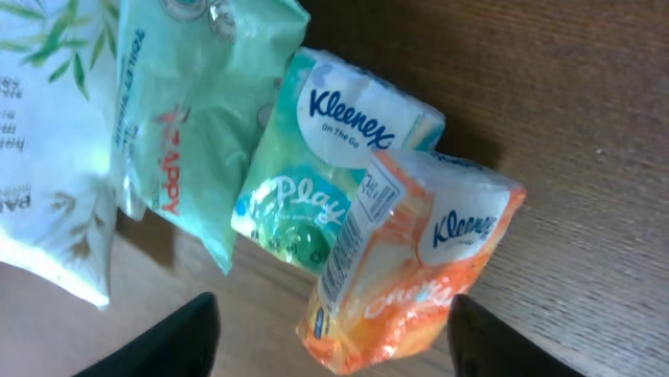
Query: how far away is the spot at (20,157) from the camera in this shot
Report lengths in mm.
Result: 134 millimetres
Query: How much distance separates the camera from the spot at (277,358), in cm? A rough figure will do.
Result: 18 centimetres
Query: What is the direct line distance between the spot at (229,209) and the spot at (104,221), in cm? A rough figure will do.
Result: 9 centimetres
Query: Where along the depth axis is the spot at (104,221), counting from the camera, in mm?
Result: 175 millimetres
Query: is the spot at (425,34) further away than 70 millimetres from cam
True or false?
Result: true
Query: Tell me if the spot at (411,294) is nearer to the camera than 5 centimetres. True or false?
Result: false
